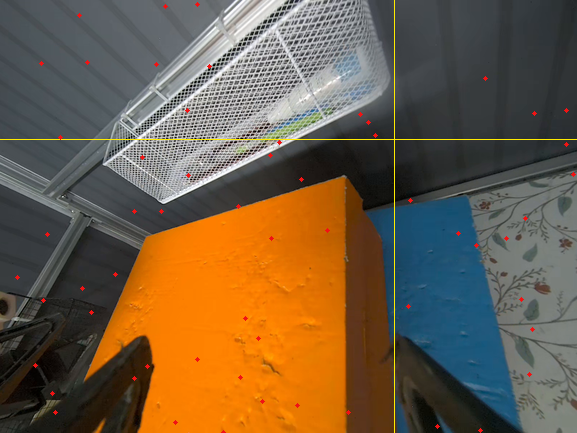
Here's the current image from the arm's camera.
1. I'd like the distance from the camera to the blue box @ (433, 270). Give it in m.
0.246
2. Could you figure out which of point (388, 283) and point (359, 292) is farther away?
point (388, 283)
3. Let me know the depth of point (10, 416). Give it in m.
0.244
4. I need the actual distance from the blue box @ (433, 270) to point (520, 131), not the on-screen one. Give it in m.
0.350
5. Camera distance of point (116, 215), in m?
0.715
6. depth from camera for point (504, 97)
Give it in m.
0.377
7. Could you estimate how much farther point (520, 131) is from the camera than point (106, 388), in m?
0.355
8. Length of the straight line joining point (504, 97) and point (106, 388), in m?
0.529
